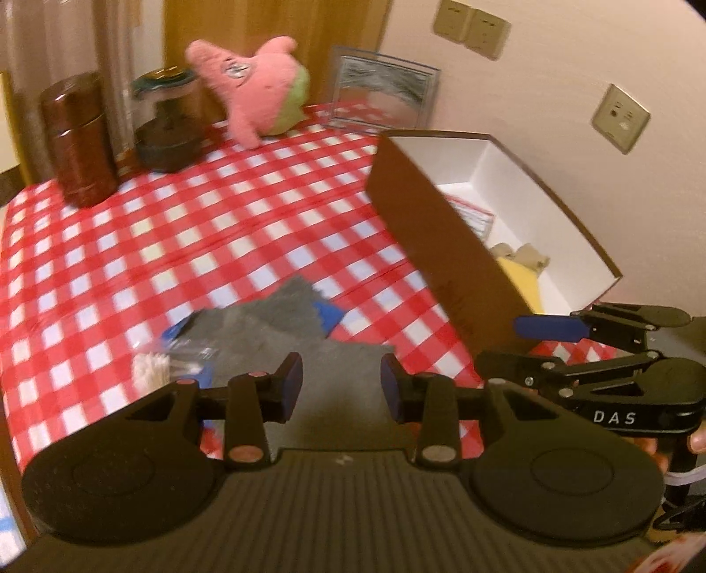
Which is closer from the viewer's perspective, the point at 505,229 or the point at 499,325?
the point at 499,325

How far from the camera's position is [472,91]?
1.771 feet

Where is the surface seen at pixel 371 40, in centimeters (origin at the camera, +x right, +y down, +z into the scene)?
(6.9, -56.8, 62.6)

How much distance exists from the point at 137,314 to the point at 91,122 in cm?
28.4

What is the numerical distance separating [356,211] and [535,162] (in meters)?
0.355

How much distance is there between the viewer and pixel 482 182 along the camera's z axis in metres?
0.564

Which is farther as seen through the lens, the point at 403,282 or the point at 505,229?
the point at 505,229

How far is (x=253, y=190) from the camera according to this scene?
470mm

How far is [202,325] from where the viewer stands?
0.312 metres

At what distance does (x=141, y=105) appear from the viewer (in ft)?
1.217

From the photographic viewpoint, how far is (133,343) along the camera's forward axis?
0.295 meters

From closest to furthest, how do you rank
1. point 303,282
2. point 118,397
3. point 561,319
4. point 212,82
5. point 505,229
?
point 561,319 < point 118,397 < point 303,282 < point 212,82 < point 505,229

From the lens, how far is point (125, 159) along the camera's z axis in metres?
0.468

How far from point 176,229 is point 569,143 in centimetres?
63.7

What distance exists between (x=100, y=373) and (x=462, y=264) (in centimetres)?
40.7

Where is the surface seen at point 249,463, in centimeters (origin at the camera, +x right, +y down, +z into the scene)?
(-1.9, 3.7, 5.8)

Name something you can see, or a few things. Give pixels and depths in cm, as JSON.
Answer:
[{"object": "grey cloth", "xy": [283, 326], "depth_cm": 33.4}, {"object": "red-checked tabletop", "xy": [221, 229], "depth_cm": 41.4}]

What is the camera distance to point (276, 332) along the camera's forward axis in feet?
1.031
